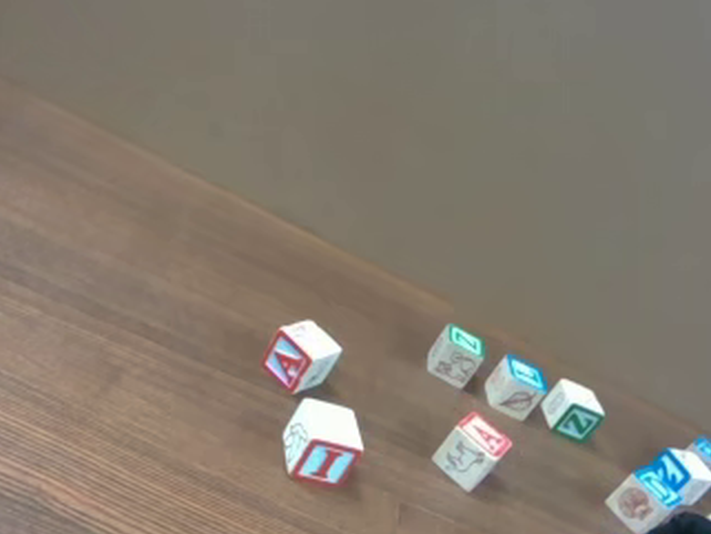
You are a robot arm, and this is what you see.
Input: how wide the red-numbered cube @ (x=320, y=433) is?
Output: About 3.9 cm.
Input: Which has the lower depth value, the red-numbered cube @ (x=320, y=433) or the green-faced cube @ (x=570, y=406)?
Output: The red-numbered cube.
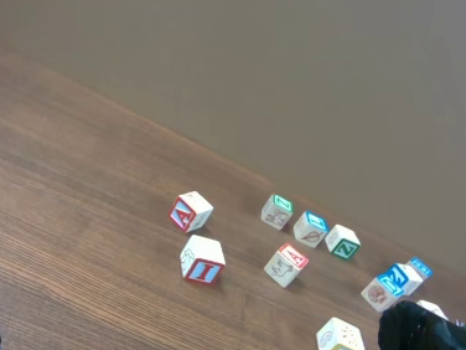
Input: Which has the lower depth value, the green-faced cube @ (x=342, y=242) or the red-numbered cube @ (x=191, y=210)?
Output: The red-numbered cube.
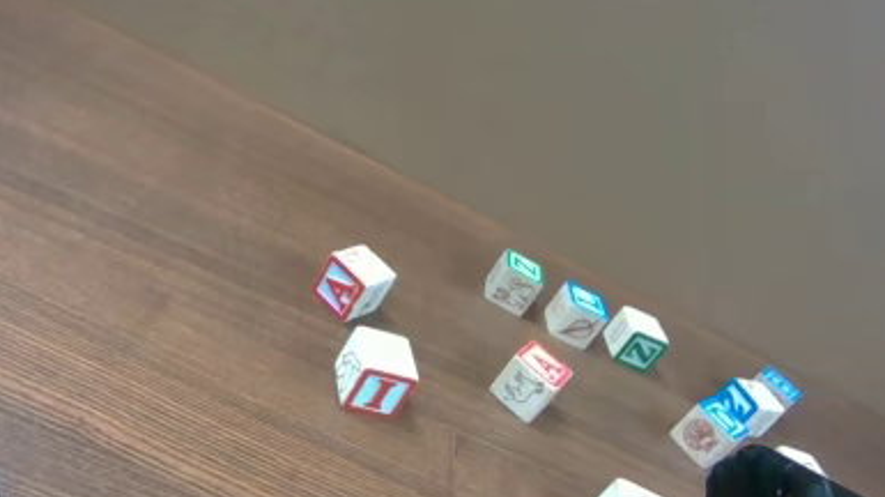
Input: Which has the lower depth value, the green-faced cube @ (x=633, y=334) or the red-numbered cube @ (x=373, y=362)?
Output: The red-numbered cube.
